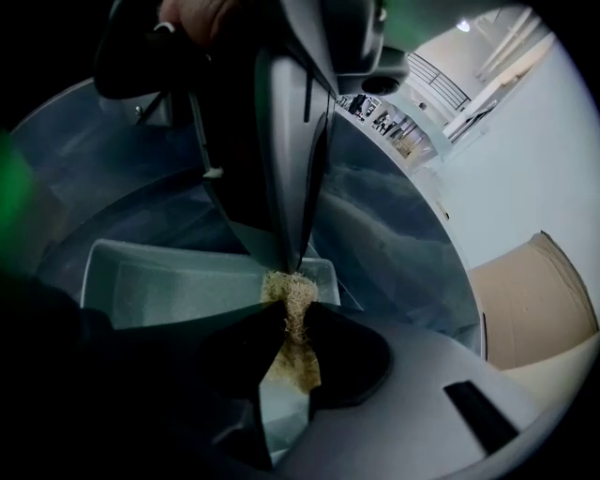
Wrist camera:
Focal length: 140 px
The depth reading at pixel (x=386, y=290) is 13.1 cm.
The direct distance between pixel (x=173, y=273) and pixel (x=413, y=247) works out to 19.8 cm.
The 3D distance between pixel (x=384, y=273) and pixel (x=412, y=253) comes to 3.6 cm.
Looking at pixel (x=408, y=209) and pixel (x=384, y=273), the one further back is pixel (x=384, y=273).
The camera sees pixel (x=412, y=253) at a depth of 9.7 cm.
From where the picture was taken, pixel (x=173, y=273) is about 9.3 cm away.
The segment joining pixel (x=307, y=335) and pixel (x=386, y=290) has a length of 9.6 cm.
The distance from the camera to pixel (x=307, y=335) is 9.3 cm.
